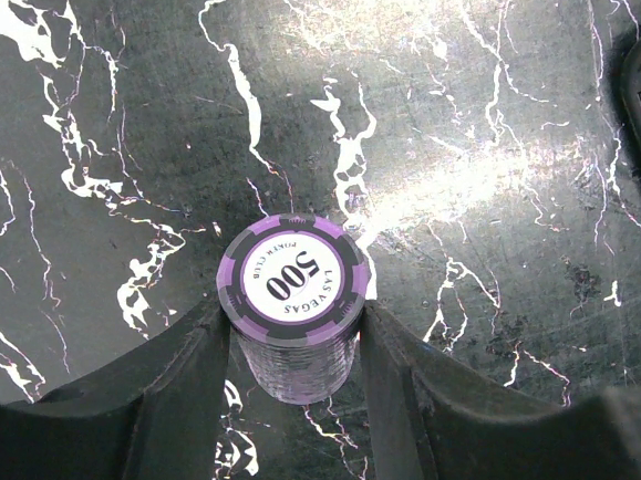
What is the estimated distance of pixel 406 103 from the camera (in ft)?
0.762

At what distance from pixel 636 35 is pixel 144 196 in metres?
0.247

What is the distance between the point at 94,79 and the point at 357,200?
14.1 cm

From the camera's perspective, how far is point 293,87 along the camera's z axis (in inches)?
9.02

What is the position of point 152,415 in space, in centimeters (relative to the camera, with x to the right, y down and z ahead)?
(-2.6, 2.7, 7.1)

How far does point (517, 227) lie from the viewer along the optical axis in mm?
253

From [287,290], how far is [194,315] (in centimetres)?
2.5

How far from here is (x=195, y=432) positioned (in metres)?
0.100

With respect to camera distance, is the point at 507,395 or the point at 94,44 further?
the point at 94,44

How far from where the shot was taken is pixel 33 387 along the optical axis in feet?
0.919

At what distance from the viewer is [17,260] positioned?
0.834 ft

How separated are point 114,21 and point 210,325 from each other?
173 millimetres

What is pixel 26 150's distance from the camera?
23.6 centimetres

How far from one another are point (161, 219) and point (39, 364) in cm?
12.2

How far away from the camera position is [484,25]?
0.728 ft

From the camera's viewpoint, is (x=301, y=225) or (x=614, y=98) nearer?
(x=301, y=225)

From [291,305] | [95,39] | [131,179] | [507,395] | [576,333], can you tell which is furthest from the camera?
[576,333]

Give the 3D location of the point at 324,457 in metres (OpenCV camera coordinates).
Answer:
(0.003, 0.137, 0.299)

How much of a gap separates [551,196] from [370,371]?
17.3 centimetres

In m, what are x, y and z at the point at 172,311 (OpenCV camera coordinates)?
(-0.084, 0.040, 0.266)

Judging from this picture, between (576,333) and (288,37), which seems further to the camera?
(576,333)

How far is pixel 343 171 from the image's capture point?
0.795ft

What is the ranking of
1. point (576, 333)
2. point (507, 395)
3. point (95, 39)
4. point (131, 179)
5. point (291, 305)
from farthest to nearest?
1. point (576, 333)
2. point (131, 179)
3. point (95, 39)
4. point (291, 305)
5. point (507, 395)
